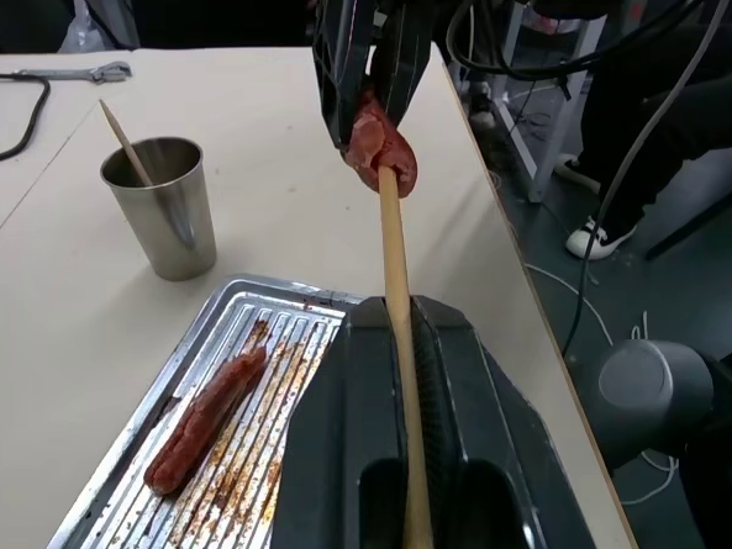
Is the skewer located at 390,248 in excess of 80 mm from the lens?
Yes
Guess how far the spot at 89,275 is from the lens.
354 mm, roughly.
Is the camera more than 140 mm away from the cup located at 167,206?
Yes
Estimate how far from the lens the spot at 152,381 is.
284 mm, roughly.
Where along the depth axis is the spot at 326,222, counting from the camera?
Its depth is about 400 mm.
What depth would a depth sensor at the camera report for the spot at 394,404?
That's 63 mm.
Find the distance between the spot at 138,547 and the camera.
Roughly 216 mm from the viewpoint.
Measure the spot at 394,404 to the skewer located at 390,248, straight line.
roughly 50 mm
